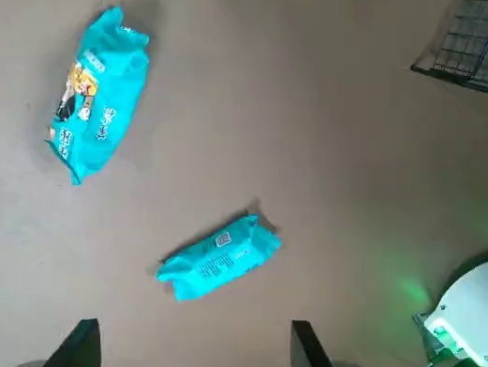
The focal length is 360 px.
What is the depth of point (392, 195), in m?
0.409
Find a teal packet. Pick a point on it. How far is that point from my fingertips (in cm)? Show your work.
Where the fingertips would meet: pixel (197, 327), depth: about 15.6 cm
Teal packet: pixel (209, 264), depth: about 36.5 cm
Ahead = object depth - fingertip depth = 36.5 - 15.6 = 20.9 cm
Right of the fingertips: about 0.0 cm
Down from the fingertips: about 1.0 cm
Total distance = sqrt(ahead^2 + right^2 + down^2) = sqrt(20.9^2 + 0.0^2 + 1.0^2) = 20.9 cm
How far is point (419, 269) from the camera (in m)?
0.489
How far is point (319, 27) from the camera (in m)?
0.298
